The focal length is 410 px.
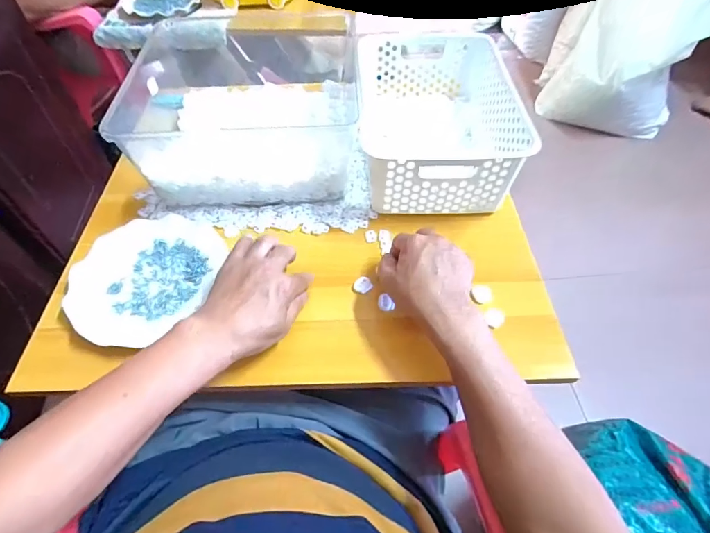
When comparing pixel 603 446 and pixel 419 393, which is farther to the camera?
pixel 603 446

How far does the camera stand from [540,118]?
1.60 m

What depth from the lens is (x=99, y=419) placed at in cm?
29.3

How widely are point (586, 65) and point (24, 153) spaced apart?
5.380 feet

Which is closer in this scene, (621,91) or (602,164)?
(621,91)

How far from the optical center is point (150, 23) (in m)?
0.91

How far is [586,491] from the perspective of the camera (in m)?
0.31

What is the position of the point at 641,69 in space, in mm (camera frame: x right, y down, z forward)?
(871, -602, 1271)

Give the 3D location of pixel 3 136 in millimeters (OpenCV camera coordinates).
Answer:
(-679, -251, 754)

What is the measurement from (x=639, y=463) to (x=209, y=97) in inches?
34.09

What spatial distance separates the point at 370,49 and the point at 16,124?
0.71 meters

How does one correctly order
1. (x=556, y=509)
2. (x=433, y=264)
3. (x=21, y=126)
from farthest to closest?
(x=21, y=126) > (x=433, y=264) > (x=556, y=509)

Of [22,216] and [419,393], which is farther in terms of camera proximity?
[22,216]

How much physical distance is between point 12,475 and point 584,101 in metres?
1.71

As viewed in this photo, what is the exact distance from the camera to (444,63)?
0.67 m

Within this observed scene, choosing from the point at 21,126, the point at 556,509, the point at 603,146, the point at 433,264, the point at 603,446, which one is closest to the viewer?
the point at 556,509

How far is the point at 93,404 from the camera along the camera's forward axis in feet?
0.97

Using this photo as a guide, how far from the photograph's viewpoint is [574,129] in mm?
1631

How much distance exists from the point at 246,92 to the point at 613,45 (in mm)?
1252

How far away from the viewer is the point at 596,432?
637mm

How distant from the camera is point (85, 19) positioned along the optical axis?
0.98 m

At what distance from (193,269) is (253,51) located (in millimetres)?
962

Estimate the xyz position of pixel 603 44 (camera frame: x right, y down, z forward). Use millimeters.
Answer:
(802, -718, 1346)
